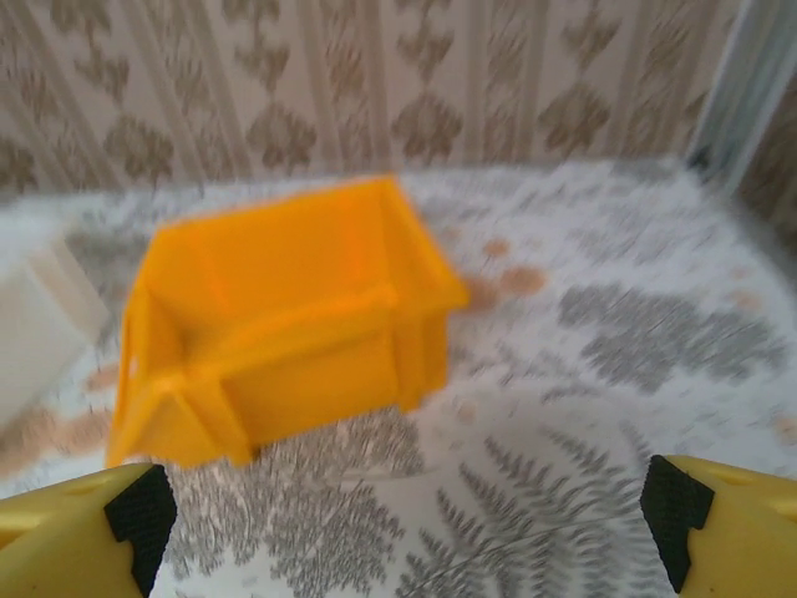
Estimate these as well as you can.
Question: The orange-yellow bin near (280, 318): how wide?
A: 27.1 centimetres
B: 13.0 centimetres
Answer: B

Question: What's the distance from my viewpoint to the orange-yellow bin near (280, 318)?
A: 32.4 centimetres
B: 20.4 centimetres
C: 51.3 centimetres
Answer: A

